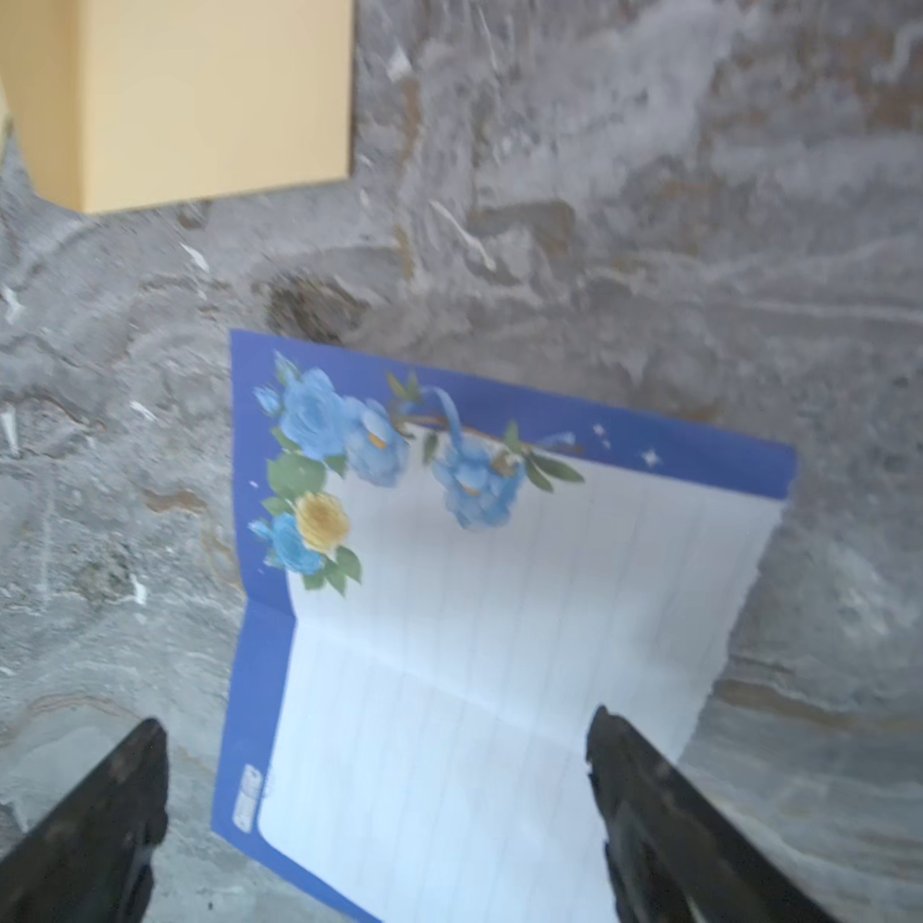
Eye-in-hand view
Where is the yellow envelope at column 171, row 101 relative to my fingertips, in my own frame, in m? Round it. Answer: left: 0.07 m, up: 0.11 m, forward: 0.14 m
